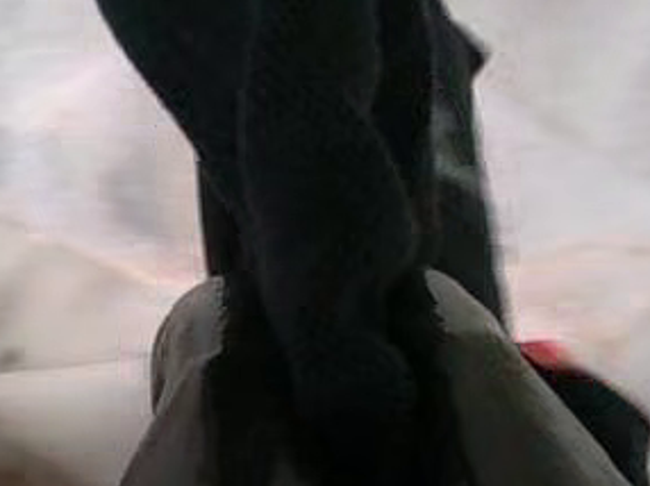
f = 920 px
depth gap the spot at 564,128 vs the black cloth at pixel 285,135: 29.1in
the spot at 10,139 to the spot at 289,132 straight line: 28.6in
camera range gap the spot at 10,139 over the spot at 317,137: 26.6in
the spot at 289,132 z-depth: 3.0in
